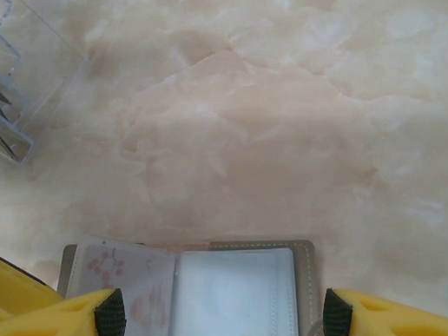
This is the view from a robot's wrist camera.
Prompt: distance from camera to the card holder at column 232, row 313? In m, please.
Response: 0.175 m

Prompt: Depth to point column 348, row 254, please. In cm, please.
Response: 17.6 cm

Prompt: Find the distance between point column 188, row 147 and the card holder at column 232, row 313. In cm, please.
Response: 10.6 cm

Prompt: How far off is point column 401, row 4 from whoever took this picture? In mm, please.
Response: 215 mm

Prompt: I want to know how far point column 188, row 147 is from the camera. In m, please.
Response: 0.227 m

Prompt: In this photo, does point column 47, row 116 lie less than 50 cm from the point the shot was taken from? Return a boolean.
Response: true

